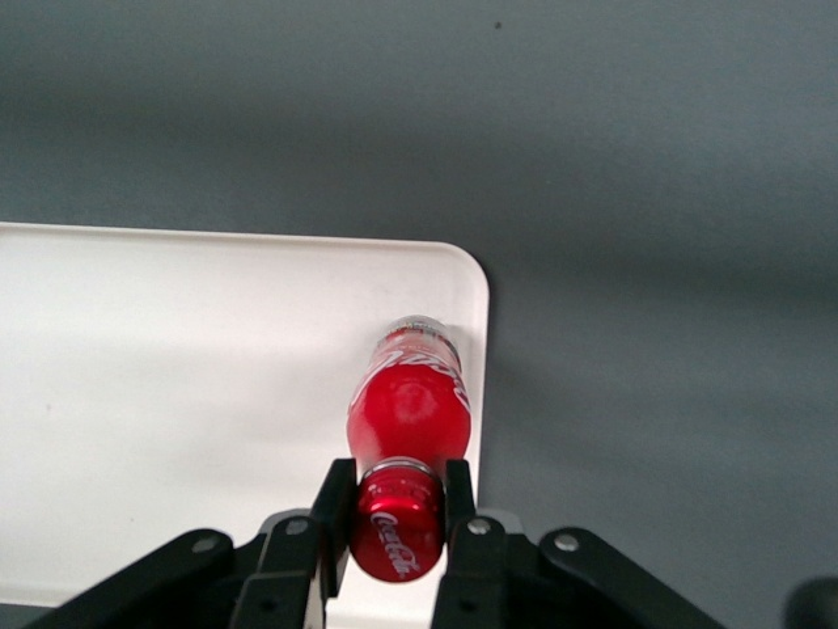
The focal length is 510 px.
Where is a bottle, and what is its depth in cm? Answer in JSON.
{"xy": [409, 425], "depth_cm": 17.3}
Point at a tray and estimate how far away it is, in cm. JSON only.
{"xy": [181, 367], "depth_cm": 34.5}
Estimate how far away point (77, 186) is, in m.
0.346
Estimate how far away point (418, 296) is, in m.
0.337
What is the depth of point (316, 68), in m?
0.335
